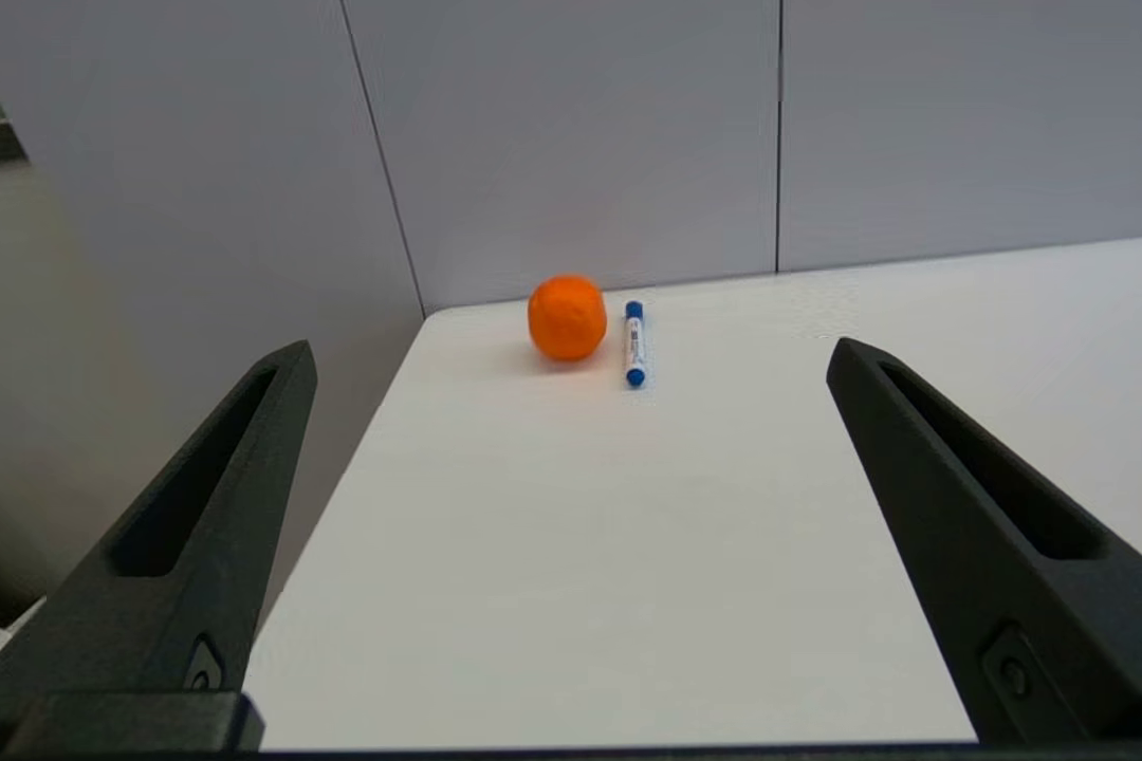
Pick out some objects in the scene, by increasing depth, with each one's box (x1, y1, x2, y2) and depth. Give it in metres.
- orange ball: [528, 275, 607, 361], 0.610 m
- blue and white marker: [625, 301, 646, 388], 0.638 m

